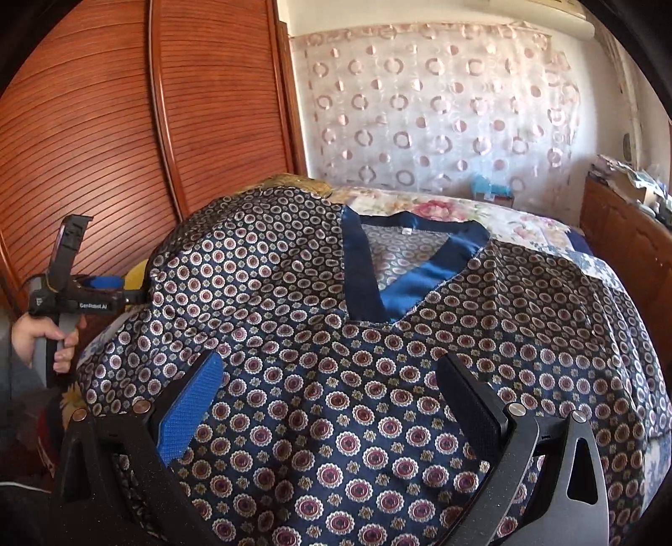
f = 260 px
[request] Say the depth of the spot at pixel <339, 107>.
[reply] 1807 millimetres
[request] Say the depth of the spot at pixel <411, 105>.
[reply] 1566 millimetres
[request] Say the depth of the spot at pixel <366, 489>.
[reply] 108 millimetres
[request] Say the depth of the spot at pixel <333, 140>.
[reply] 2016 millimetres
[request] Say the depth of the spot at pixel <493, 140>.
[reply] 1429 millimetres
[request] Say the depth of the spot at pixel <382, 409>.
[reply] 151 millimetres
